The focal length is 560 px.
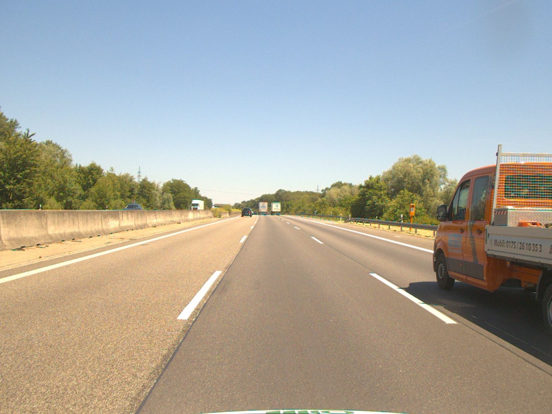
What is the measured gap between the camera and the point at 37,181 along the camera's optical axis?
68.0m

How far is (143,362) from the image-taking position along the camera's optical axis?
541cm

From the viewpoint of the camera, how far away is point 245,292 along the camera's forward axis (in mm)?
9979

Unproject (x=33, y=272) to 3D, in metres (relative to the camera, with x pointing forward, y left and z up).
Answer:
(12.29, 5.31, -1.38)

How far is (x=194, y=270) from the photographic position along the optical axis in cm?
1336

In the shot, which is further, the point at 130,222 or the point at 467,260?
the point at 130,222

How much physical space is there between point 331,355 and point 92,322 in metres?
3.33

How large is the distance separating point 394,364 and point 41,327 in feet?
14.1

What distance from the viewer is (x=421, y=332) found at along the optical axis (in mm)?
6956

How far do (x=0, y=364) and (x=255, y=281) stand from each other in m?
6.30

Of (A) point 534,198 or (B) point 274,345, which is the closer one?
(B) point 274,345

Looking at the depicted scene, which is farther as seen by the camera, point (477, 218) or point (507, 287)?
point (477, 218)

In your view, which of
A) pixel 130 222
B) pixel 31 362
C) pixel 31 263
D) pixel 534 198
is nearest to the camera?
pixel 31 362

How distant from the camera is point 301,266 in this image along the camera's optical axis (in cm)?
1440

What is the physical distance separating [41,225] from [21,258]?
5.44m

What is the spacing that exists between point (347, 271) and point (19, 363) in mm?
9259

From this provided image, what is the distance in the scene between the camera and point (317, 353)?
226 inches

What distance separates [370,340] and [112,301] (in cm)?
428

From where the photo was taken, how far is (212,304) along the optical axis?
8670mm

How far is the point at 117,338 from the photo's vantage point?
6326 mm

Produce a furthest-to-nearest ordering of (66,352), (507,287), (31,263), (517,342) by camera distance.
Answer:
(31,263) > (507,287) > (517,342) > (66,352)

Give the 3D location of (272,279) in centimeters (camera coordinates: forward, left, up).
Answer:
(1168, 7, -145)

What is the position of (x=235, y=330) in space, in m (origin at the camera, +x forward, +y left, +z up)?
(6.95, 0.50, -1.47)
